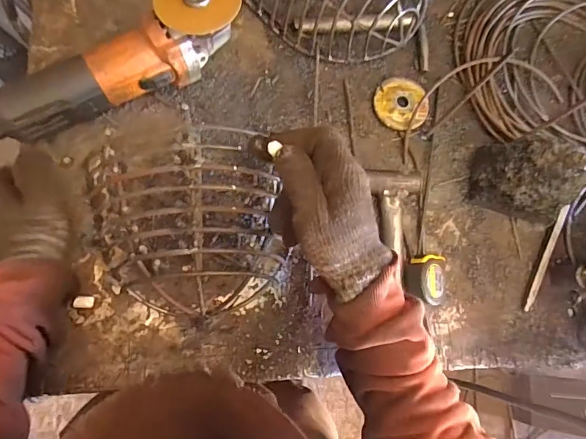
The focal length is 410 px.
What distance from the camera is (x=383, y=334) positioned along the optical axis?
0.328 m

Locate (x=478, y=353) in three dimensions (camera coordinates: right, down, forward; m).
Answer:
(0.226, 0.163, 0.499)

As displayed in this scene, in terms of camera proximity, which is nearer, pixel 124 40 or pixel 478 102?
pixel 124 40

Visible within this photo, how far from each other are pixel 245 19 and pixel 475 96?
0.320 metres

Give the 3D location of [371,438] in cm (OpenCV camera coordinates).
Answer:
(6.9, 19.3, 36.0)

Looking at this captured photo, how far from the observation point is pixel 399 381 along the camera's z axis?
33.8 cm

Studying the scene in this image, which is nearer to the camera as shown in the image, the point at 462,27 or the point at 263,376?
the point at 263,376

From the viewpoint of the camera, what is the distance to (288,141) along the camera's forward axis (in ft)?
1.137

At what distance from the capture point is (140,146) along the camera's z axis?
1.623 feet

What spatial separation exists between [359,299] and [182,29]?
1.105ft

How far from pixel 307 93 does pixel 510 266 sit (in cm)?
34.3

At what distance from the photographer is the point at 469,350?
1.635 ft

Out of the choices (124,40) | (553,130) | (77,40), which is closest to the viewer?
(124,40)

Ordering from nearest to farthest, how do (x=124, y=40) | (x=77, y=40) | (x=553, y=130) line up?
(x=124, y=40) < (x=77, y=40) < (x=553, y=130)

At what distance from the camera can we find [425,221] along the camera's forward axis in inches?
20.57

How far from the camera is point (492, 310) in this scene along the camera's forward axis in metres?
0.509

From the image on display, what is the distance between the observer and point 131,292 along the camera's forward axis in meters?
0.454

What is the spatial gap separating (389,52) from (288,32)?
0.137m

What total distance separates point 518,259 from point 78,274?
0.532 metres

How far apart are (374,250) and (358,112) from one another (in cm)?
25.9

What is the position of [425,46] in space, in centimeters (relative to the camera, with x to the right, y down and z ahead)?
(17.5, -22.8, 54.0)

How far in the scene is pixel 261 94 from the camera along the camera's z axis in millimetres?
521

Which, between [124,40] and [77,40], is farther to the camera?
[77,40]
